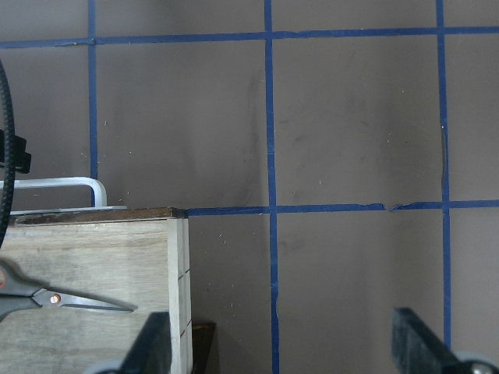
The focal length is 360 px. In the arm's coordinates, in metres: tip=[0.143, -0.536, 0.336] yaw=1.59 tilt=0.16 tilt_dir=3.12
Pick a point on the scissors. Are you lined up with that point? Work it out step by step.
Scissors: pixel (21, 294)
Spot straight below the gripper: (261, 242)
Offset right in the picture ≈ -0.245 m
Offset up in the picture ≈ -0.033 m
Picture right, in the arm's axes = (cos(yaw), sin(yaw)) = (cos(1.59), sin(1.59)) = (-0.019, 1.000)
Picture up, in the arm's axes = (-sin(yaw), cos(yaw)) = (-1.000, -0.019)
Move = offset right × picture right + offset up × picture up = -0.245 × (-0.019, 1.000) + (-0.033) × (-1.000, -0.019) = (0.038, -0.244) m
Target = tip + move = (0.143, -0.536) + (0.038, -0.244) = (0.181, -0.780) m
Length of the move = √(0.038² + (-0.244)²) = 0.247 m
Lined up (within 0.02 m)? 0.247 ≥ 0.02, so no
